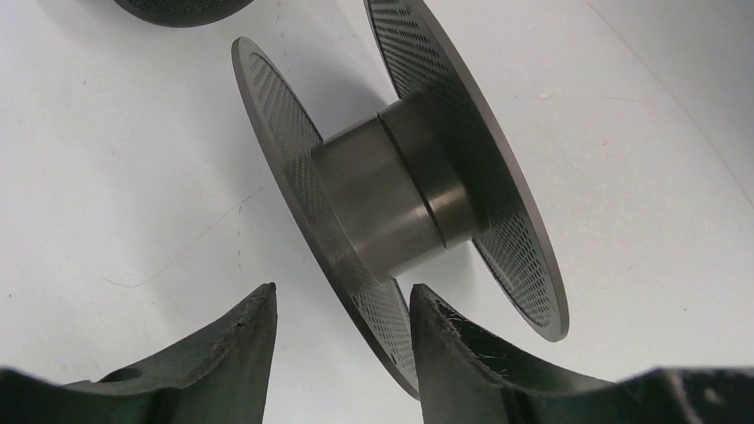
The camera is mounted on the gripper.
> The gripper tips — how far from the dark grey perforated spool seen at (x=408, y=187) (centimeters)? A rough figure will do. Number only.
7
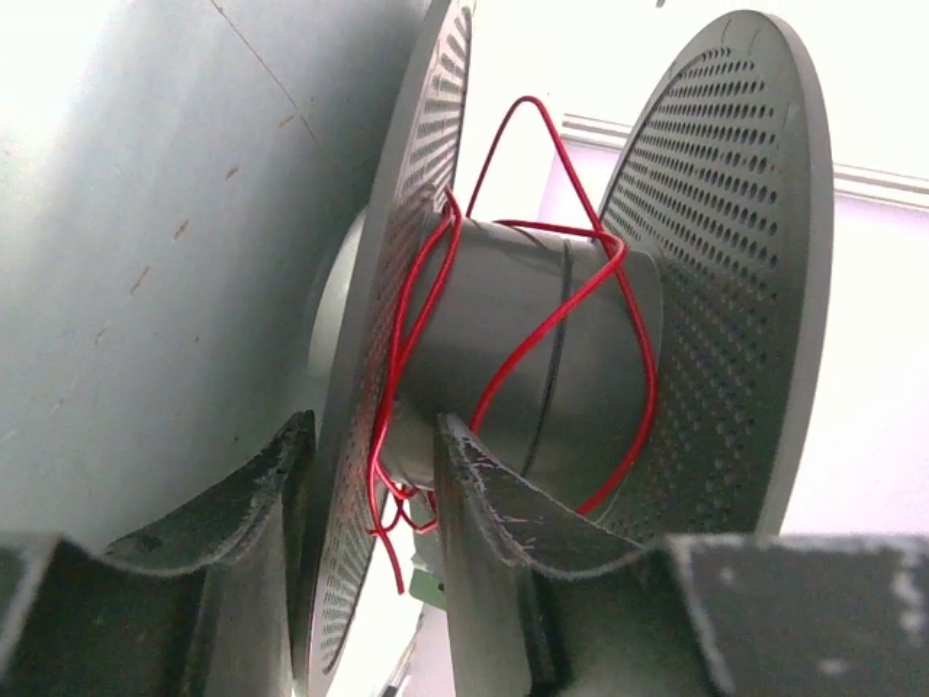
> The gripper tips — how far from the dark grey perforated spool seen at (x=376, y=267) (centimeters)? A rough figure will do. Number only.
5
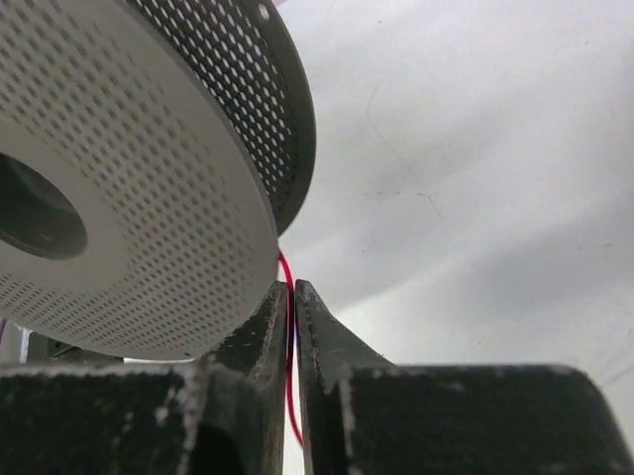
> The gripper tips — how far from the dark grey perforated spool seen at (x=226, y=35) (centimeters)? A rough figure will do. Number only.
9
